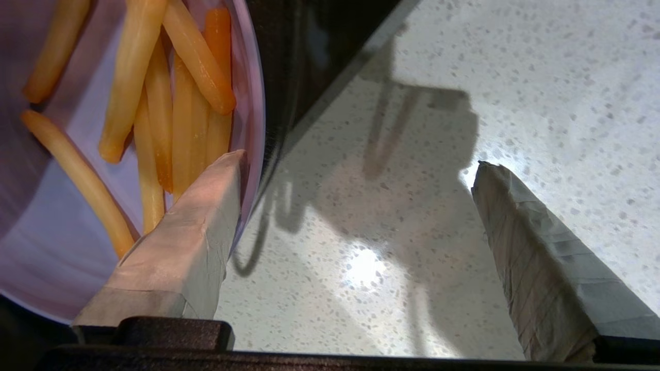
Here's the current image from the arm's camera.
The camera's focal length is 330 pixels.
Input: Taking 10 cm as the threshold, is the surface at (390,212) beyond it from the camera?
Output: yes
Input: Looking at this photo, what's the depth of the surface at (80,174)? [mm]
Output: 168
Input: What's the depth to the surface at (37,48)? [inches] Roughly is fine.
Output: 6
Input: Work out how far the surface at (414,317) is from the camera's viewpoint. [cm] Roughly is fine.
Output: 22
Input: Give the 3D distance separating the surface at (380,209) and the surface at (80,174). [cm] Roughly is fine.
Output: 17
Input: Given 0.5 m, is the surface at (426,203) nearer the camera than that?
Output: yes
